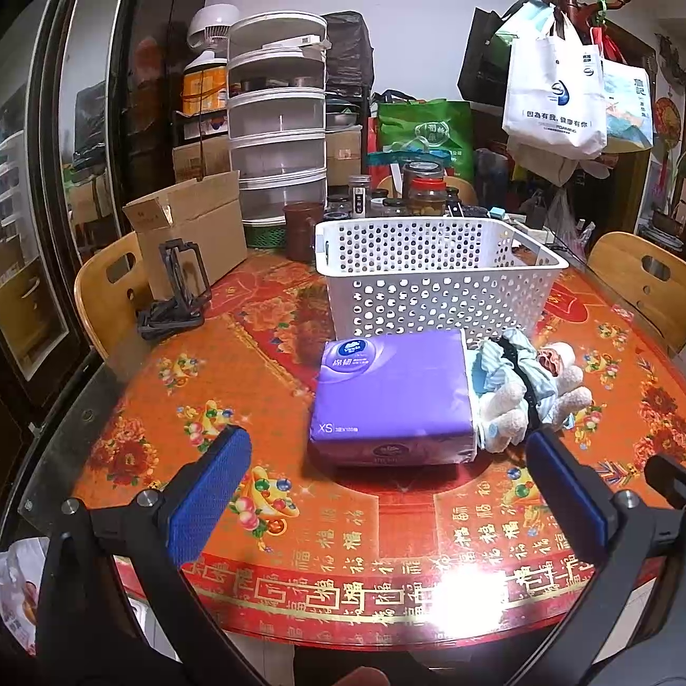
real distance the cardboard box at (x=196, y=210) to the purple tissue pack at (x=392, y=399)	482 millimeters
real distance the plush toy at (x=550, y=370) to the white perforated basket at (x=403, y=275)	175 millimeters
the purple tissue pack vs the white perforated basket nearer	The purple tissue pack
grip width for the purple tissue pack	117 millimeters
